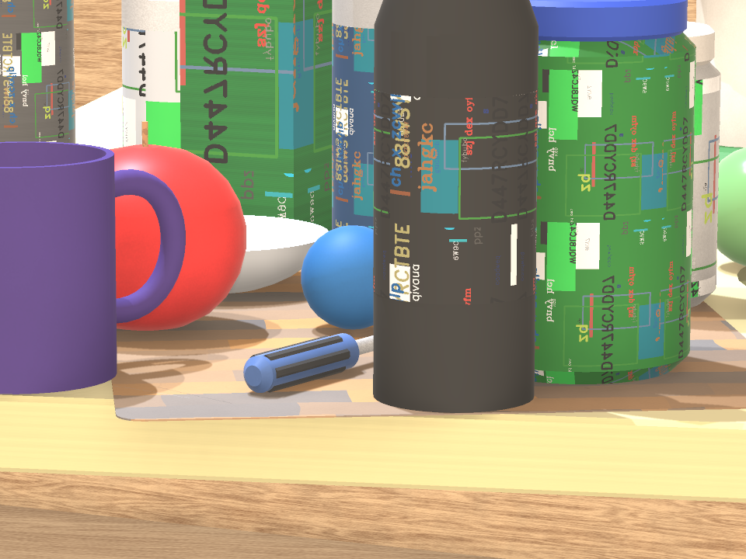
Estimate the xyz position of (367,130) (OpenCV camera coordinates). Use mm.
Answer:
(-2, -63, 1348)

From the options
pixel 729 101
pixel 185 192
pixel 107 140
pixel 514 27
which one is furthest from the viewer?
pixel 107 140

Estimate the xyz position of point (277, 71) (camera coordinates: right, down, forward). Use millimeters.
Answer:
(-45, -99, 1505)

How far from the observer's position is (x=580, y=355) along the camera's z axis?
1195 millimetres

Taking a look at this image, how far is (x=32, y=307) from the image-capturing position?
117.8cm

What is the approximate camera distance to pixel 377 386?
117.3 centimetres

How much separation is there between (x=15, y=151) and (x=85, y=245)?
7.1cm

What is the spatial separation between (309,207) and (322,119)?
0.145 ft

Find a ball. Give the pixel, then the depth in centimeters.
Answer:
[341, 277], 128.6 centimeters

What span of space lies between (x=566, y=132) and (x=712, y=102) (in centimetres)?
17.9

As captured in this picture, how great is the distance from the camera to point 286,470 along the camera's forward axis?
117.0cm

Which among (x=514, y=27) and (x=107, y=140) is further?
(x=107, y=140)

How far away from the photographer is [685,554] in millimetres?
4114

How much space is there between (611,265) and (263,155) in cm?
35.8

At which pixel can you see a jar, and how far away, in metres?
(613, 189), 1.185 metres

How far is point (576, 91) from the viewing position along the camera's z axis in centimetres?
117.8

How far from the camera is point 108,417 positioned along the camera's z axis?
1178 millimetres

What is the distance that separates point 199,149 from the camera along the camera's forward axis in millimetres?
1527

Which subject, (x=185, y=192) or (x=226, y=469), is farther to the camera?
(x=185, y=192)
